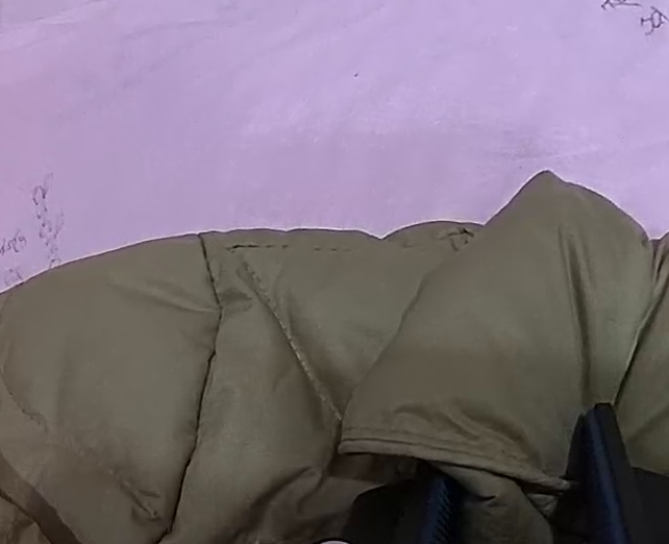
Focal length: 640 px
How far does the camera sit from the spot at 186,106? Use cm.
The camera is 22.6 centimeters from the spot at 186,106.
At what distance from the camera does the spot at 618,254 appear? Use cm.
Depth: 11.9 centimeters.
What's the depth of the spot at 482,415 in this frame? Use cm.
The depth is 10.1 centimeters.
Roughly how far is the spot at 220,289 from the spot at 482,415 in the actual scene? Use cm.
Best guess: 6.5 centimeters.
